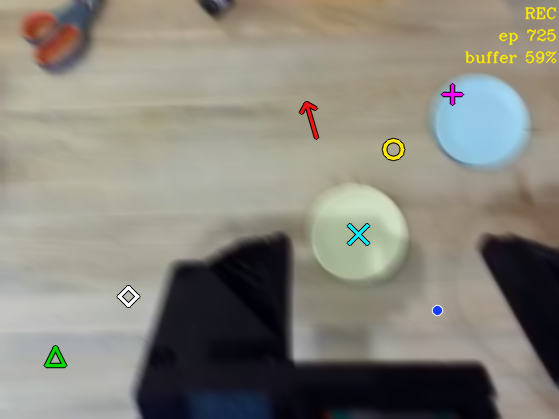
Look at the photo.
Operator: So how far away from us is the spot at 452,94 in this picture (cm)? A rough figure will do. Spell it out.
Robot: fifty-two centimetres
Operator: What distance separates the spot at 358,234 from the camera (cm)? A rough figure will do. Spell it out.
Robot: fifty-one centimetres
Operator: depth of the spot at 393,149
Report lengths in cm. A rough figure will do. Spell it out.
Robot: fifty-two centimetres
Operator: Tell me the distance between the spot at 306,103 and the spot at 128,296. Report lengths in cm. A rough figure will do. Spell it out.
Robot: thirty-two centimetres
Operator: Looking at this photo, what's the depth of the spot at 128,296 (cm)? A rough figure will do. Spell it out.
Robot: fifty-two centimetres
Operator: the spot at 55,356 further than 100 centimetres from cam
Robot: no
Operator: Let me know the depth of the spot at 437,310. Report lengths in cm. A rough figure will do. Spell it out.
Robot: fifty centimetres
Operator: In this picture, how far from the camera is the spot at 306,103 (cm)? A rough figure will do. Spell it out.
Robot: fifty-three centimetres
